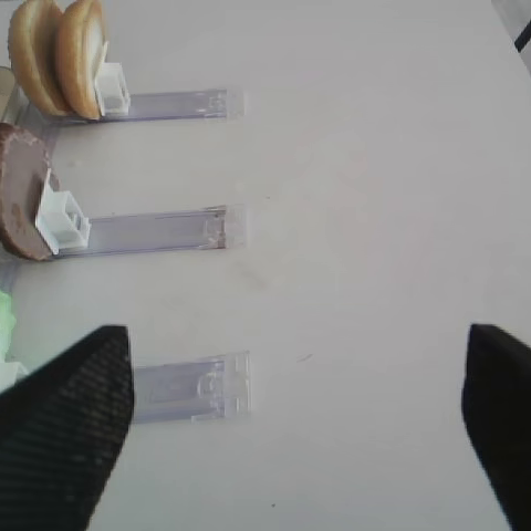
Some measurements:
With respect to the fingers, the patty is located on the left.
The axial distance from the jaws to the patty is 19 cm.
